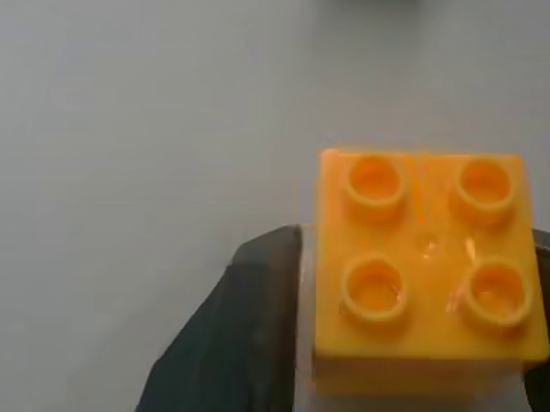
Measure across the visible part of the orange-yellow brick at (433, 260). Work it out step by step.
True size ≈ 3.8 cm
Edge pixels: (430, 392), (436, 154)
Apparent size = sqrt((436 - 430)^2 + (392 - 154)^2) = 238 px
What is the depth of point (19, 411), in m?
0.098
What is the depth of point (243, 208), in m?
0.115
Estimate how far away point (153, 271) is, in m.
0.109
